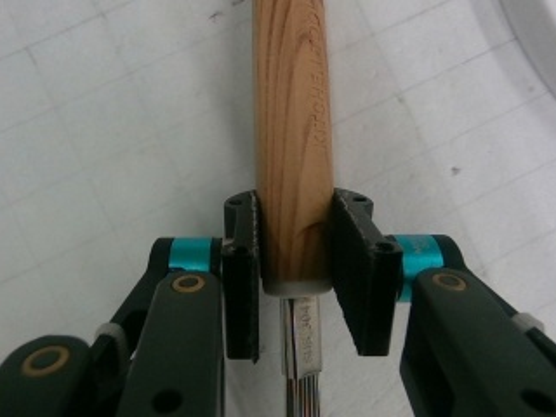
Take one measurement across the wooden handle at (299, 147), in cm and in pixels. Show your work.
Actual span ≈ 1.7 cm
Edge pixels: (258, 149), (331, 147)
Apparent span = √((331 − 258)² + (149 − 147)²) = 73 px
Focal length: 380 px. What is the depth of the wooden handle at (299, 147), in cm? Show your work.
Depth = focal length × actual span ÷ apparent span = 380 × 1.7 ÷ 73 = 8.8 cm
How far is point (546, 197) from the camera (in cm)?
11.2
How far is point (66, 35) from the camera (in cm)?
10.8
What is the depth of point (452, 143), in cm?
11.1
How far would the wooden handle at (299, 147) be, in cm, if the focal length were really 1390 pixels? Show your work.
Depth = focal length × actual span ÷ apparent span = 1390 × 1.7 ÷ 73 = 32.4 cm
